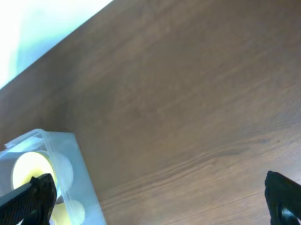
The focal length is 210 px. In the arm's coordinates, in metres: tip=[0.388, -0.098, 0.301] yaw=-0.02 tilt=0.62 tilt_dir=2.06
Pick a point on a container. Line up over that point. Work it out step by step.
Container: at (70, 163)
Going straight down, the gripper lands at: (211, 143)
Offset right in the image ≈ -0.289 m
Offset up in the image ≈ -0.048 m
Image right, in the arm's axes = (cos(yaw), sin(yaw)) = (cos(-0.02), sin(-0.02)) = (1.000, -0.020)
Image up, in the arm's axes = (-sin(yaw), cos(yaw)) = (0.020, 1.000)
Move = offset right × image right + offset up × image up = -0.289 × (1.000, -0.020) + (-0.048) × (0.020, 1.000) = (-0.290, -0.042) m
New position = tip + move = (0.388, -0.098) + (-0.290, -0.042) = (0.098, -0.140) m
Distance to move = √((-0.290)² + (-0.042)²) = 0.293 m
Lined up to begin with (within 0.02 m)? 0.293 ≥ 0.02, so no
